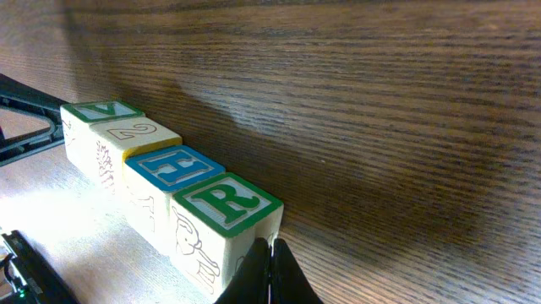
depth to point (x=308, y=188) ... 98mm
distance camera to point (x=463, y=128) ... 67mm
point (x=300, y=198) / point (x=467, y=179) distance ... 51mm
